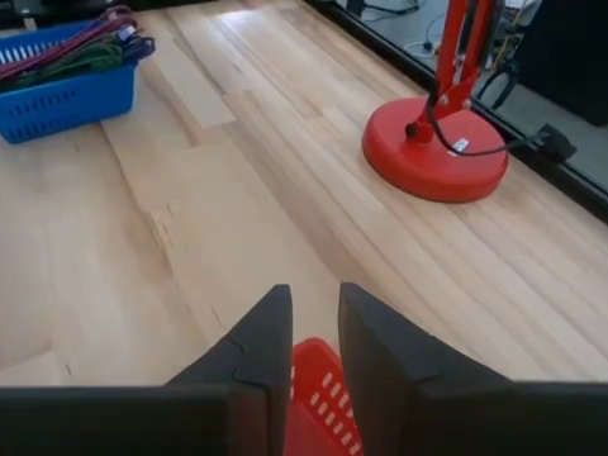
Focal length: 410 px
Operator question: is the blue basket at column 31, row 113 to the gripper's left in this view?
yes
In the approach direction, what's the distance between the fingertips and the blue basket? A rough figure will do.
roughly 299 millimeters
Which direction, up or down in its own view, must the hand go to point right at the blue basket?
up
